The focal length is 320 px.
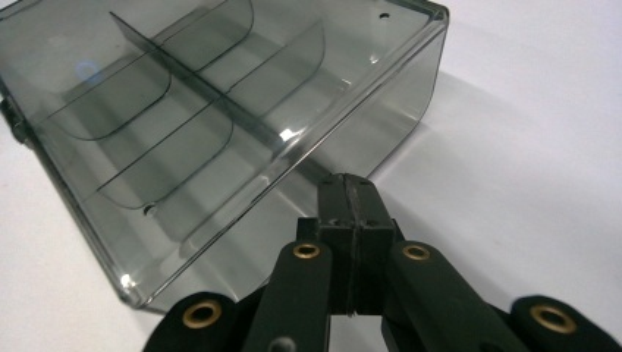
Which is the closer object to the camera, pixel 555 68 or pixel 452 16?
pixel 555 68

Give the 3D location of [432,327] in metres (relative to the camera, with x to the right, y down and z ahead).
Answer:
(0.019, 0.024, 0.050)

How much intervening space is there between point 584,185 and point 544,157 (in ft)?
0.052

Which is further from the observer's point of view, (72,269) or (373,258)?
(72,269)

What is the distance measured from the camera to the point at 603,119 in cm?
12.7

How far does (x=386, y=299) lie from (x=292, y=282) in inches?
0.96

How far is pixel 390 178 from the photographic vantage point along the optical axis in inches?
5.16

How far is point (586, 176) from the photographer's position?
11.7 centimetres

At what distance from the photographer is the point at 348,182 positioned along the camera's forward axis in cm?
9.1

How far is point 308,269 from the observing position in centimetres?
6.2

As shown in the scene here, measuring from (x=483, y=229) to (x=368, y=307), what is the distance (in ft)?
0.207

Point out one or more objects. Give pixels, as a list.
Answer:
- box (204, 110)

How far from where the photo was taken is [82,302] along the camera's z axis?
0.126m

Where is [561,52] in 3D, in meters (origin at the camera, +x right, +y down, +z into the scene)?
(0.118, -0.058, 0.149)

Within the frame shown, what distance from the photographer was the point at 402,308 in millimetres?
62

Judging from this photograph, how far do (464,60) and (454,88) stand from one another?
0.020 m

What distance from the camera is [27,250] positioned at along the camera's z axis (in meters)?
0.144

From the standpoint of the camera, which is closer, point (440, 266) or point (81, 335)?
point (440, 266)
